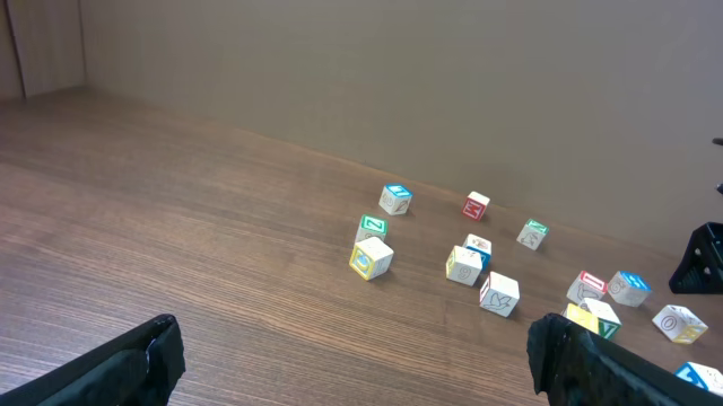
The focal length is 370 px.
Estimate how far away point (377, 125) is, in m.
0.60
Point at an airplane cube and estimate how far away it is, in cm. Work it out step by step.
Location: (501, 288)
Opposite edges: (492, 312), (506, 277)
Size in the image = sqrt((506 - 492)**2 + (312 - 277)**2) = 38 px
Actual size ~ 3.9 cm
Depth = focal length * actual size / size in the image = 370 * 3.9 / 38 = 38.0 cm
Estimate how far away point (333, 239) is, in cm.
42.3
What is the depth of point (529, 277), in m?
0.46
